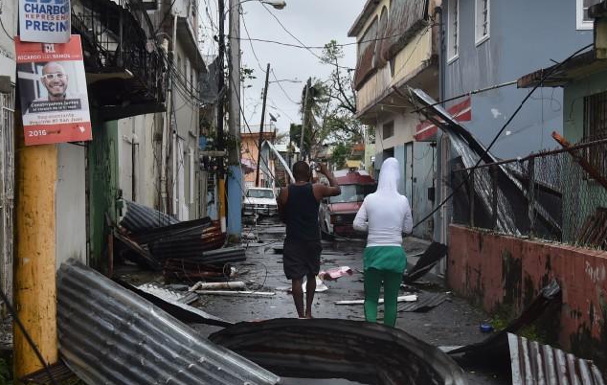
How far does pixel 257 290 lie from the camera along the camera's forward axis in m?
14.3

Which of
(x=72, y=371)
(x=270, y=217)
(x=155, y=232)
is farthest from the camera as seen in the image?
(x=270, y=217)

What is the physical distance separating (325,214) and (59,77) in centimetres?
2304

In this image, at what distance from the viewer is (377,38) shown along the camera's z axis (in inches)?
1244

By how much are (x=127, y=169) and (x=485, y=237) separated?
26.3 ft

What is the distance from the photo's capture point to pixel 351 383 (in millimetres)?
7076

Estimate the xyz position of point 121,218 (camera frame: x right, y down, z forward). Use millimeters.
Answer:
(-3322, 481, 16378)

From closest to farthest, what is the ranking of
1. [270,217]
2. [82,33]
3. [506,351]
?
[506,351] → [82,33] → [270,217]

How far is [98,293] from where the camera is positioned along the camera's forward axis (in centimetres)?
693

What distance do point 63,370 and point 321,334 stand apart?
1964mm

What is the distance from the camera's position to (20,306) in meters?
6.53

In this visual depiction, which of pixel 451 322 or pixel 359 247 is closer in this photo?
pixel 451 322

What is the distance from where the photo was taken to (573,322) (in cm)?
800

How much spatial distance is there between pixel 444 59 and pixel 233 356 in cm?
1695

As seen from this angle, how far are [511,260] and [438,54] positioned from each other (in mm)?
12392

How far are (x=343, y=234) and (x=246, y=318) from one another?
1859cm

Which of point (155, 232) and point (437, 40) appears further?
point (437, 40)

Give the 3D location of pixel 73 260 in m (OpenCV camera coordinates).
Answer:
(-1.90, 0.56, 7.41)

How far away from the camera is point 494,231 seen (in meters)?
12.1

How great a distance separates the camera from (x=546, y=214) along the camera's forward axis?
405 inches

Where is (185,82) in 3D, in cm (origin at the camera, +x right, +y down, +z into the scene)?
(-363, -336, 2780)

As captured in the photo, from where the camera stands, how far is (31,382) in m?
6.45

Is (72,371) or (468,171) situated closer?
(72,371)
